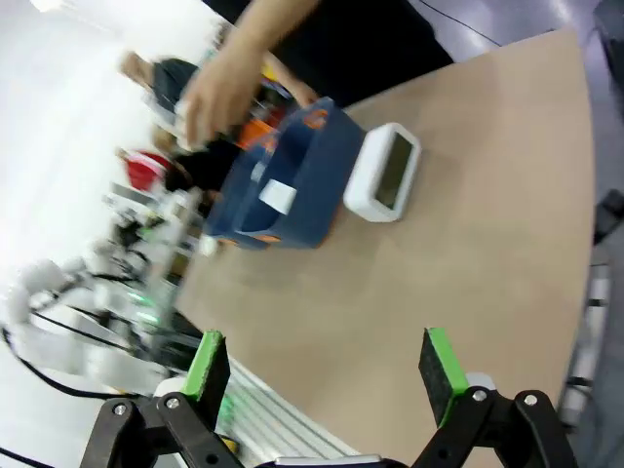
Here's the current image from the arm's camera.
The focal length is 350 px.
Q: How distant is the surface at (58,132) from the surface at (24,215)?
A: 1.22 m
Q: Looking at this photo, is the surface at (83,92) or the surface at (447,325) farther from where the picture was taken?
A: the surface at (83,92)
Q: Depth of the surface at (24,215) from the viewer?
A: 3.41 m
Q: Between the surface at (58,132) and the surface at (52,440), which is further from where the shot was taken?
A: the surface at (58,132)
Q: What distance separates the surface at (477,247) from the camera?
A: 0.37 m
Q: Depth estimate for the surface at (492,35), please.
A: 1.59 m
